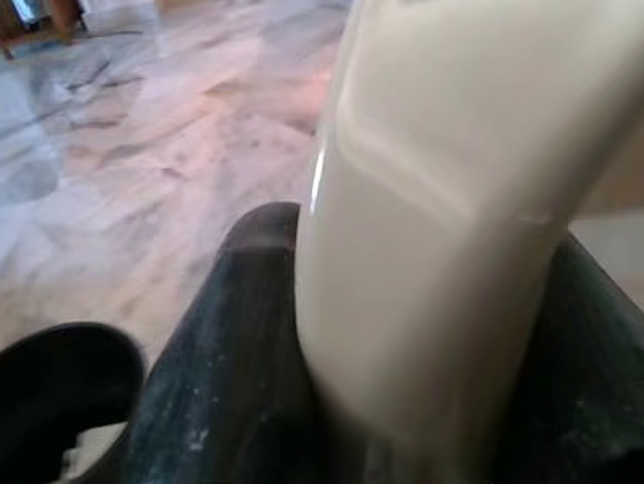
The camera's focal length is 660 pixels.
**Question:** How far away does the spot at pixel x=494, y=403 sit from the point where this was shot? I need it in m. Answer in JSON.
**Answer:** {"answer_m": 0.06}

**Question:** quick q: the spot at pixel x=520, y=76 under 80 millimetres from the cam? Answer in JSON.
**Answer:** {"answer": true}

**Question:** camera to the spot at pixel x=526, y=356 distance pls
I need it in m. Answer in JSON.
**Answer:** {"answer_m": 0.06}

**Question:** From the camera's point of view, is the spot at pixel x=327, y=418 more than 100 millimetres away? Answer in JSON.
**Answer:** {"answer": false}

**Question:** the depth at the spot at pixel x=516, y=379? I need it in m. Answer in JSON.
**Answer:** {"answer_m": 0.06}

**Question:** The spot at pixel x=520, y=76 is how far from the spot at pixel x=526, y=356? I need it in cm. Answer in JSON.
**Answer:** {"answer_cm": 3}

